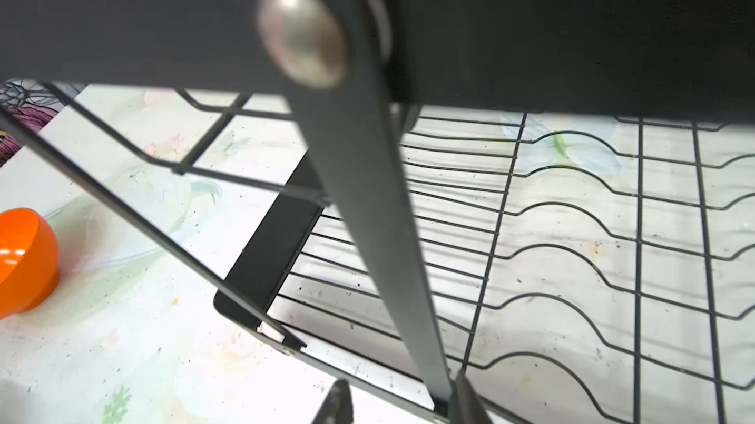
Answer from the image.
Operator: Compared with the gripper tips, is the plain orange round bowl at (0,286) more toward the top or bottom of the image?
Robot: Top.
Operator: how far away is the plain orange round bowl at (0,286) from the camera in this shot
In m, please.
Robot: 0.302m.
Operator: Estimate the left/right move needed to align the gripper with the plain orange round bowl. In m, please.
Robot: Left by 0.338m.
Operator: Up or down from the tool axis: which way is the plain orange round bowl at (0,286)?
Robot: Down.
